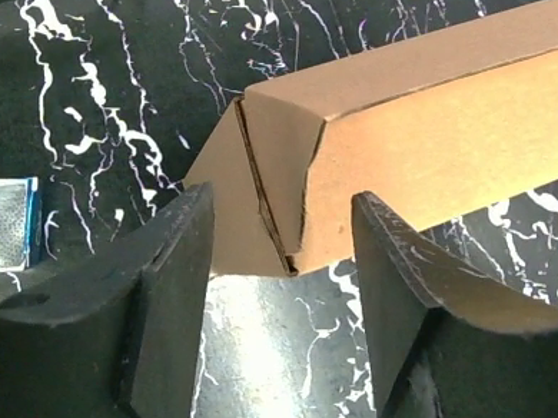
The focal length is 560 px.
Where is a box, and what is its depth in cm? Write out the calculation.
Pixel: (451, 120)
Edge pixels: (454, 26), (505, 196)
Span in pixels = sqrt((505 - 454)^2 + (196 - 26)^2) = 177 px
Physical span ≈ 6.7 cm
Depth = focal length * physical span / span in pixels = 560 * 6.7 / 177 = 21.2 cm
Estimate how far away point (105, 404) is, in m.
0.069
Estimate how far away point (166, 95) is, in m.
0.359
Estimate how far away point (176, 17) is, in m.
0.373
